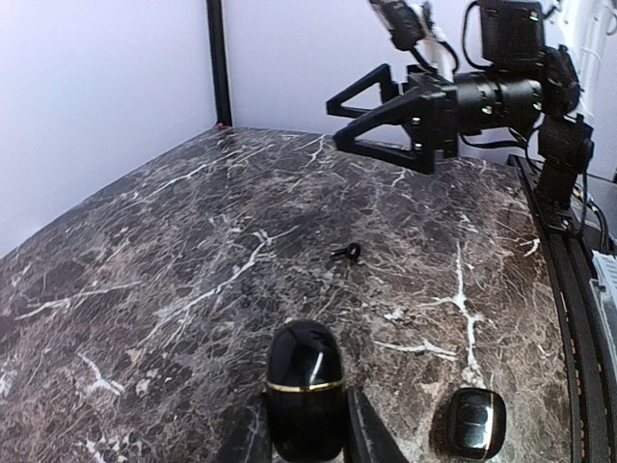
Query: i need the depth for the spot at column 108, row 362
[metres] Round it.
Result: ~0.24 m.
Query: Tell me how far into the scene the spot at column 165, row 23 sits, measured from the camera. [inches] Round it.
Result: ~23 in.
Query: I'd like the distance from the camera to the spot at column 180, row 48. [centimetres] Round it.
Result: ~65 cm.
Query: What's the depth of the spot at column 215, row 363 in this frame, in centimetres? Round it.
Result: ~24 cm.
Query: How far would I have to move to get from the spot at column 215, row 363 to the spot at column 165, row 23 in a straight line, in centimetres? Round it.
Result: ~70 cm.
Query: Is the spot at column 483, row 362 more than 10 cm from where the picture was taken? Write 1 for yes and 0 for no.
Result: 1
